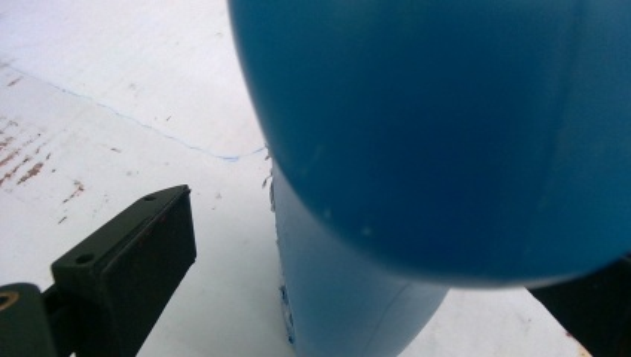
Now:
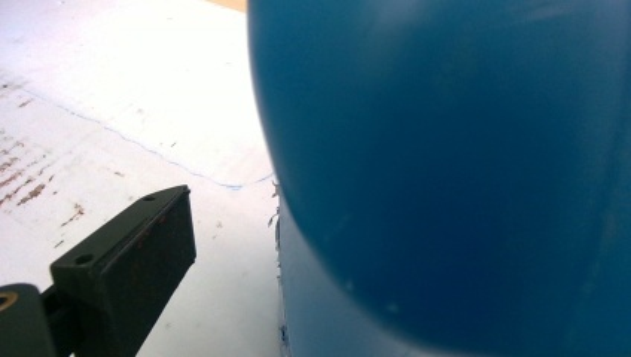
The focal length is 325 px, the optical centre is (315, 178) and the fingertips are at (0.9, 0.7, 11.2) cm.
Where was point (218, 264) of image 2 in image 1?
[219, 233]
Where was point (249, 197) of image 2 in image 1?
[246, 167]
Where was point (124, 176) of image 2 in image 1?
[121, 152]
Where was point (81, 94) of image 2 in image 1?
[70, 70]
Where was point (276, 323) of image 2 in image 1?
[277, 286]
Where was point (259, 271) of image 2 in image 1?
[259, 239]
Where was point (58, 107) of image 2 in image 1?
[48, 85]
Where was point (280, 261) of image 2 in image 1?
[276, 221]
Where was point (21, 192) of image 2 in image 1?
[20, 171]
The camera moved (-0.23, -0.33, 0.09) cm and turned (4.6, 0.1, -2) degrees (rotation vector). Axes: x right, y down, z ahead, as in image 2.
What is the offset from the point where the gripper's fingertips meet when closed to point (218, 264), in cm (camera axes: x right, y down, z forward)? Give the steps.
In image 1: (219, 233)
Lens distortion: small
Without the rotation = (219, 233) rotated by (-4.6, -0.1, 2) degrees = (214, 257)
Disparity in y = 257 - 264 = -7 px, too small to triangulate
Depth ≈ 17.6 cm
Right of the camera = (x - centre x) × depth / focal length = (218 - 315) × 17.6 / 325 = -5.3 cm
Down from the camera = (y - centre y) × depth / focal length = (264 - 178) × 17.6 / 325 = 4.7 cm
From the fingertips = (right, down, depth) - fingertips = (-5.3, 4.7, 17.6) - (0.9, 0.7, 11.2) = (-6.2, 4.0, 6.4) cm
If I closed now, would that point be between the fingertips? no
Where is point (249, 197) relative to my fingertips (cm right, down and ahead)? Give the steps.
In image 1: (246, 167)
Lens distortion: small
Without the rotation = (246, 167) rotated by (-4.6, -0.1, 2) degrees = (245, 191)
Disparity in y = 191 - 197 = -6 px, too small to triangulate
Depth ≈ 20.6 cm
Right of the camera = (x - centre x) × depth / focal length = (249 - 315) × 20.6 / 325 = -4.2 cm
Down from the camera = (y - centre y) × depth / focal length = (197 - 178) × 20.6 / 325 = 1.2 cm
From the fingertips = (right, down, depth) - fingertips = (-4.2, 1.2, 20.6) - (0.9, 0.7, 11.2) = (-5.1, 0.5, 9.4) cm
If I closed now, would that point be between the fingertips? no
